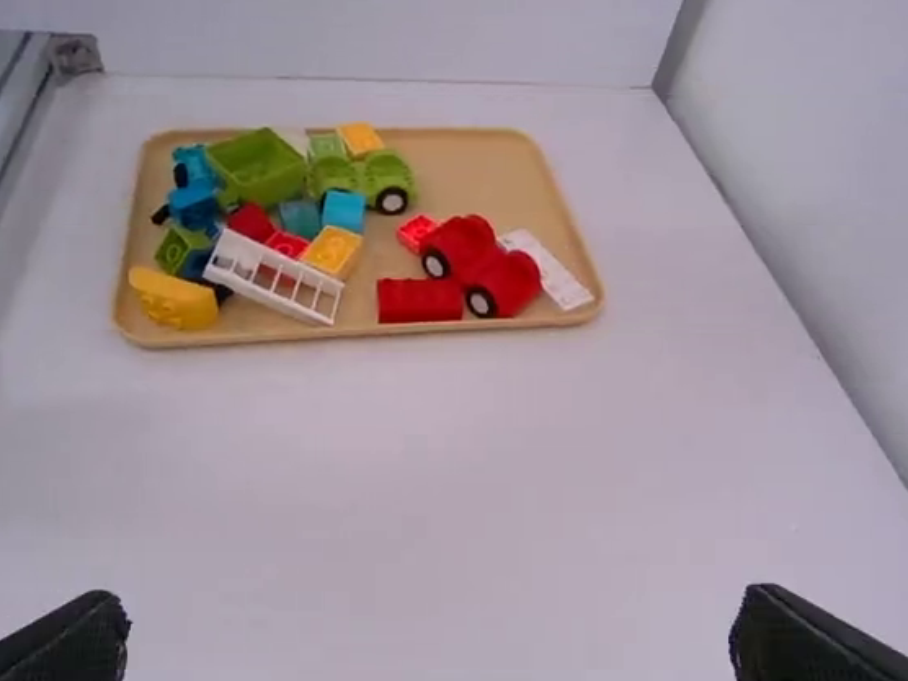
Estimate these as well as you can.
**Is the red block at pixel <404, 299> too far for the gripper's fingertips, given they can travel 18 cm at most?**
Yes

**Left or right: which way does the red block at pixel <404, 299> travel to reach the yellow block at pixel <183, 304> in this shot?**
Left

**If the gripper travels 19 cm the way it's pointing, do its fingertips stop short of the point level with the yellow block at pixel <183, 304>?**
Yes

